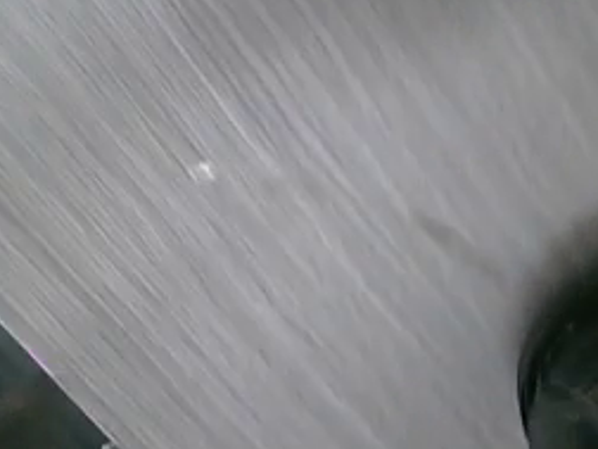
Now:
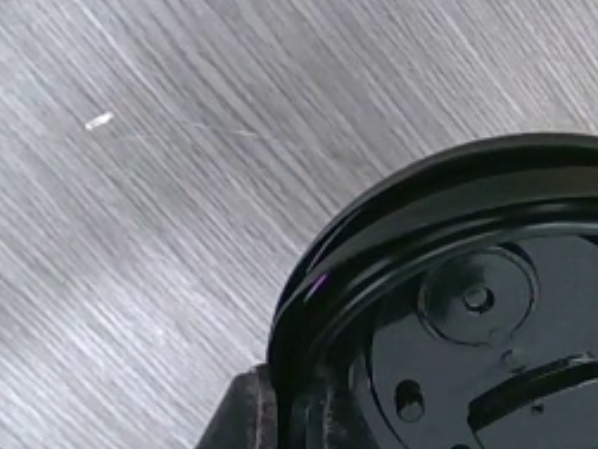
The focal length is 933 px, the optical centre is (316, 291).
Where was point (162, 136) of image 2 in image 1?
[261, 193]
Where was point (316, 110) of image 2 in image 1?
[414, 186]
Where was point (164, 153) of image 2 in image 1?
[262, 208]
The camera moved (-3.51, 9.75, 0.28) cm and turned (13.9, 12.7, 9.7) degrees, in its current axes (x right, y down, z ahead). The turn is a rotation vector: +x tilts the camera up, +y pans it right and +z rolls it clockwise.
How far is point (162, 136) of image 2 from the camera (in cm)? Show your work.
Match in image 1: (261, 193)
Lens distortion: small
With the camera's turn undone = (261, 193) rotated by (-13.9, -12.7, -9.7) degrees = (49, 450)
Disparity in y = 450 − 136 = 314 px
Pixels from centre = 450 − 291 = 159 px
Depth = (focal length × move down − pixels from centre × move ahead) ÷ disparity = (933 × 9.75 − 159 × 0.28) ÷ 314 = (9096.75 − 44.52) ÷ 314 = 9052.23 ÷ 314 = 28.8 cm
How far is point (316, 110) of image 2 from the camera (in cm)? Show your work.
Match in image 1: (414, 186)
Lens distortion: small
With the camera's turn undone = (414, 186) rotated by (-13.9, -12.7, -9.7) degrees = (206, 416)
Disparity in y = 416 − 110 = 306 px
Pixels from centre = 416 − 291 = 125 px
Depth = (focal length × move down − pixels from centre × move ahead) ÷ disparity = (933 × 9.75 − 125 × 0.28) ÷ 306 = (9096.75 − 35) ÷ 306 = 9061.75 ÷ 306 = 29.6 cm
